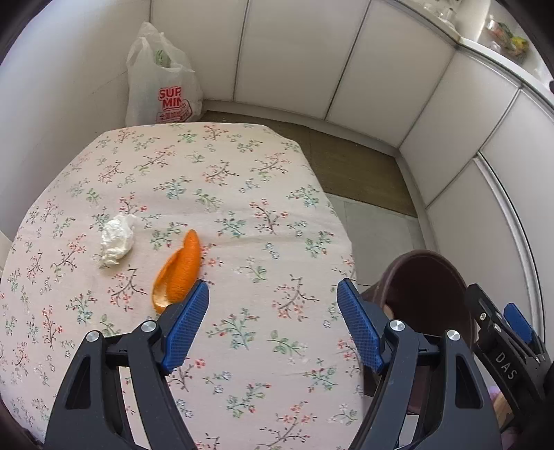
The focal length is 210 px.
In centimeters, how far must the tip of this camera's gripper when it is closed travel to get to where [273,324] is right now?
11.4

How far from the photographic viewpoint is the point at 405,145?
2.685 feet

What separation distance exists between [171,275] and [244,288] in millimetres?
83

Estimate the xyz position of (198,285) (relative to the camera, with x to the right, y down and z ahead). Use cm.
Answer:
(-3.9, 2.9, 10.4)

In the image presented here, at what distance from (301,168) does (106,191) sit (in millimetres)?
336

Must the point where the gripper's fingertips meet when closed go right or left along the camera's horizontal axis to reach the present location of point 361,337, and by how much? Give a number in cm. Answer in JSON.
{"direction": "right", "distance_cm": 3.8}

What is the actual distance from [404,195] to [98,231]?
103.5 cm

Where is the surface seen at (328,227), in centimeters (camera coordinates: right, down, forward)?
(8.1, -0.2, 30.5)

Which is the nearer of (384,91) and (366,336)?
(366,336)

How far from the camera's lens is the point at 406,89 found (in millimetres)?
613

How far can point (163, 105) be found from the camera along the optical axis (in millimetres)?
592

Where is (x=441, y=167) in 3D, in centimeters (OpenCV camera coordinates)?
(62.4, -23.0, 58.1)

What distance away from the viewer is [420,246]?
2.232 ft

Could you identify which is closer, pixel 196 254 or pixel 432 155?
pixel 196 254

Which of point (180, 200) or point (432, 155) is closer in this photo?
point (180, 200)

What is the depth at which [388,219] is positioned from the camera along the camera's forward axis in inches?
28.12

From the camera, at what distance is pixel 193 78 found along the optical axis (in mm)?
617

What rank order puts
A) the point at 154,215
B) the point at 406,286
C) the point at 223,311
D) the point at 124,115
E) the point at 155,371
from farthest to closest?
the point at 124,115 > the point at 406,286 > the point at 154,215 > the point at 223,311 > the point at 155,371

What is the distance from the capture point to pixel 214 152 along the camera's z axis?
34.5 cm

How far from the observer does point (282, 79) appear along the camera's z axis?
2.268ft

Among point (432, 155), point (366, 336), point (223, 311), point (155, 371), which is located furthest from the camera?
point (432, 155)

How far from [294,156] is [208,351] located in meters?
0.34

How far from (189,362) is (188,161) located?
0.30m

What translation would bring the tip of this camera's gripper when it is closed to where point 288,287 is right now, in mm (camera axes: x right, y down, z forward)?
(19, 35, 115)

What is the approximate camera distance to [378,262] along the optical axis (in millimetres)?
608

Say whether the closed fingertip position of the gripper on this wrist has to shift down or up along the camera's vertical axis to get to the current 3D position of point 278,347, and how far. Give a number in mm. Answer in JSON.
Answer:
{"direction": "down", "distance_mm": 93}

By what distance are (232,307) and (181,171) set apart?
223 millimetres
